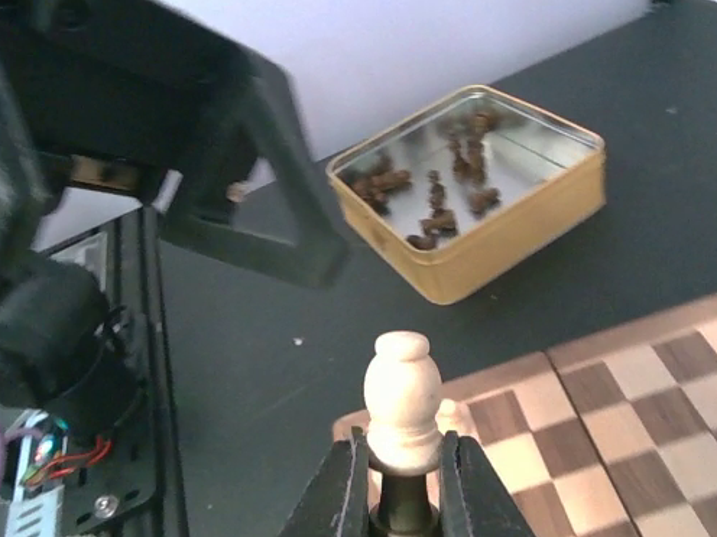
### does the point at (x=460, y=368) sit further than 70 cm away from the lens
no

### What is the true 3D distance from the point at (x=28, y=20) to the point at (x=460, y=368)?
32.2 cm

### how far is it the point at (x=321, y=185) to the point at (x=101, y=44)
6.7 cm

### From the camera's point of view, is the point at (x=607, y=33) or the point at (x=101, y=44) farther away?
the point at (x=607, y=33)

